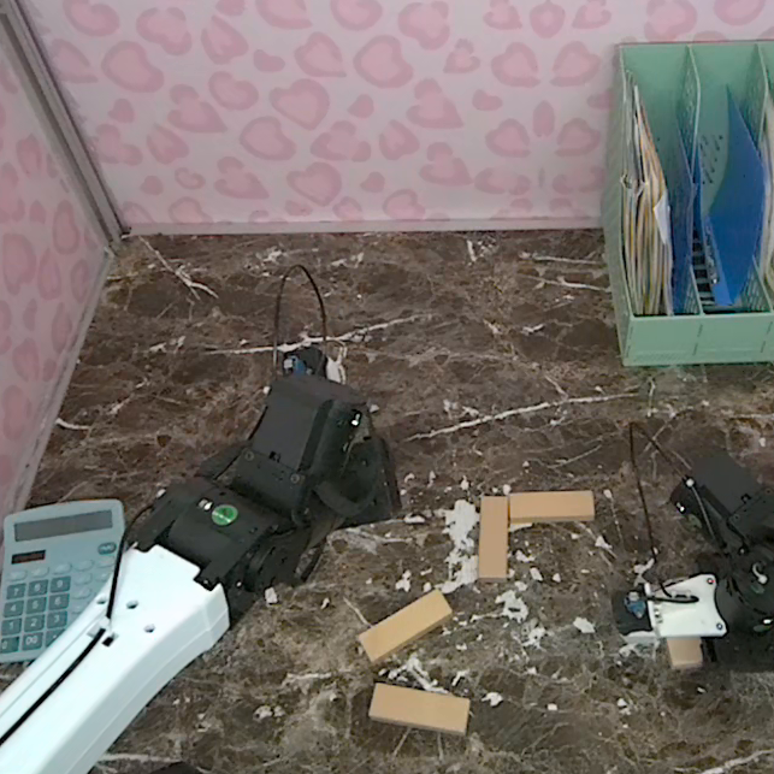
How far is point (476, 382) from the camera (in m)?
1.08
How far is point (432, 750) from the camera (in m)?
0.82
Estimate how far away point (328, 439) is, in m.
0.61
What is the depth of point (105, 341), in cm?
111.8
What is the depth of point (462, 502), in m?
0.97
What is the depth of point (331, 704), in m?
0.84
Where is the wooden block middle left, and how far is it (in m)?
(395, 631), 0.879 m
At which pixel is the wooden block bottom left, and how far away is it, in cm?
(414, 705), 83.0 cm
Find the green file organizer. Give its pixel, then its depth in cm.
(756, 198), 98.7 cm
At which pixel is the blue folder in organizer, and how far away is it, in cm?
(738, 281), 111.2 cm
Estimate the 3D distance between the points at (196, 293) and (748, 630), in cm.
78.3
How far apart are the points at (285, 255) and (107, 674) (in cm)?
78.7
